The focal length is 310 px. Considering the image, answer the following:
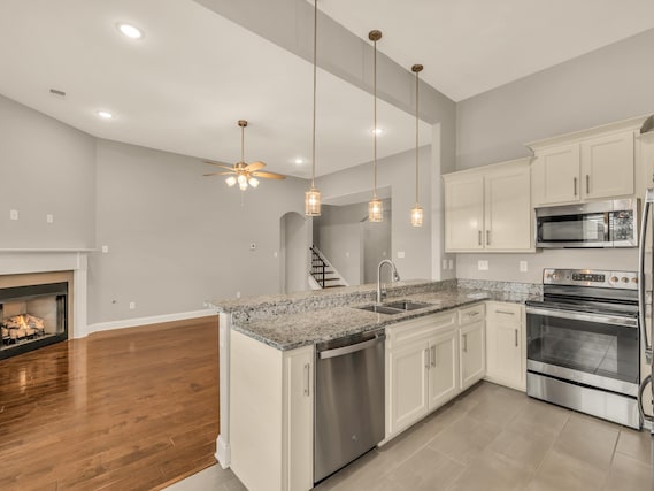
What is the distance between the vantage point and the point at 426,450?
7.11 feet

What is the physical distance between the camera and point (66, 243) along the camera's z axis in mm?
4764

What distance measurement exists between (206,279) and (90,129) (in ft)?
10.4

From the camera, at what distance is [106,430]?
244 centimetres

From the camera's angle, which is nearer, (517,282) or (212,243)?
(517,282)

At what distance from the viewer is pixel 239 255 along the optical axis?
686cm

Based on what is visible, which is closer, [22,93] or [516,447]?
[516,447]

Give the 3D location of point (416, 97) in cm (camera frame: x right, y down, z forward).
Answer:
(104, -172, 359)

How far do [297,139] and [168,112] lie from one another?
1.91 metres

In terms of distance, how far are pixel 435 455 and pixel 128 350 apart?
413 centimetres

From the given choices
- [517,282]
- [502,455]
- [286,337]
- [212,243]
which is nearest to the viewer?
[286,337]

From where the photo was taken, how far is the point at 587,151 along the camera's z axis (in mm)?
2747

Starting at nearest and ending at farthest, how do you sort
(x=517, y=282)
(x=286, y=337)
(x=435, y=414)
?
(x=286, y=337) < (x=435, y=414) < (x=517, y=282)

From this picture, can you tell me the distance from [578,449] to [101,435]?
3.48 m

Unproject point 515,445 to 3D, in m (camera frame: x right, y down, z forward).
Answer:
(1.35, 1.43, 2.20)

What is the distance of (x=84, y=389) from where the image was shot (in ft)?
10.3

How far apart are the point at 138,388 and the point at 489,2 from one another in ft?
15.6

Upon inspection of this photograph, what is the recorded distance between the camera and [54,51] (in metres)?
2.93

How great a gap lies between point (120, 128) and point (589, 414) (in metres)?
6.58

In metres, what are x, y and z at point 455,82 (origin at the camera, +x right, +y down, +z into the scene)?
(1.54, -1.95, 3.69)

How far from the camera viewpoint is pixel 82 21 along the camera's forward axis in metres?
2.52

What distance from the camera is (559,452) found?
83.5 inches

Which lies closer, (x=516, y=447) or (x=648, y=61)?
(x=516, y=447)
